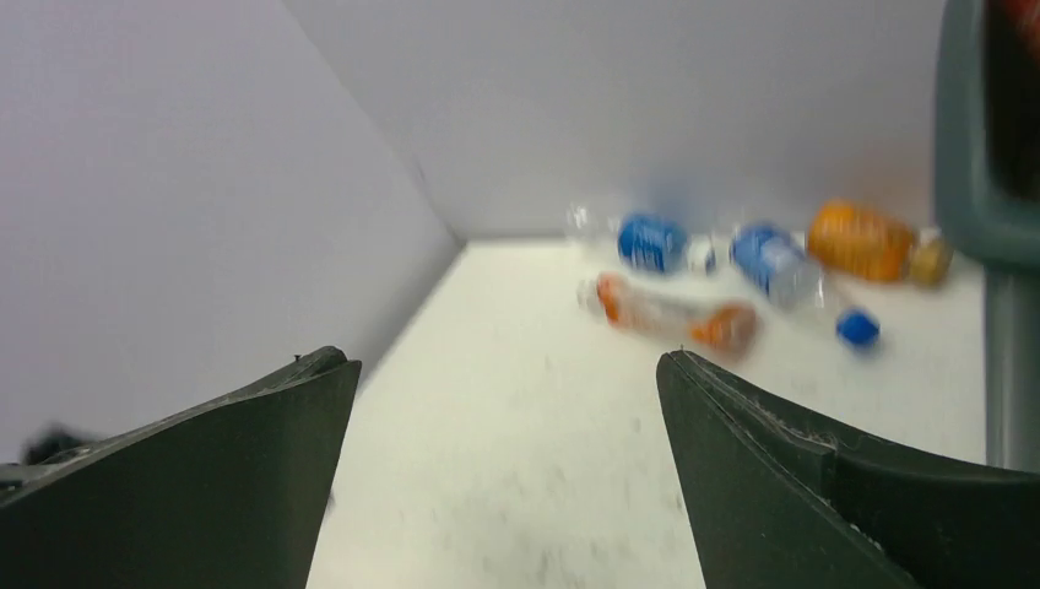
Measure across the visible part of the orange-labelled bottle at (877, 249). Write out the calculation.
Actual size ≈ 6.0 cm
Endpoints: (868, 278), (889, 217)
Apparent size = √((889 − 868)² + (278 − 217)²) = 65 px
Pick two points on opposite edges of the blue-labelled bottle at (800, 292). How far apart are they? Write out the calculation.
Actual size ≈ 5.4 cm
Endpoints: (783, 310), (823, 270)
Apparent size = √((823 − 783)² + (310 − 270)²) = 57 px
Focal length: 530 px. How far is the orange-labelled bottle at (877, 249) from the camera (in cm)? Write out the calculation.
Distance from the camera = focal length × actual size ÷ apparent size = 530 × 6.0 ÷ 65 = 48.9 cm
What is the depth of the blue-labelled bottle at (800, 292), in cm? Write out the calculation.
Distance from the camera = focal length × actual size ÷ apparent size = 530 × 5.4 ÷ 57 = 50.2 cm
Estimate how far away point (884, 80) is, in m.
0.457
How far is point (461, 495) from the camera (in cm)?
58.0
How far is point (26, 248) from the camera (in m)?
0.552
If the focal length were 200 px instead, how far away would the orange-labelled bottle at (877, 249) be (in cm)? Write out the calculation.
Distance from the camera = focal length × actual size ÷ apparent size = 200 × 6.0 ÷ 65 = 18.5 cm
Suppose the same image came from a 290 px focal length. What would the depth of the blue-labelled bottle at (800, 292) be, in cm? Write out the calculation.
Distance from the camera = focal length × actual size ÷ apparent size = 290 × 5.4 ÷ 57 = 27.5 cm
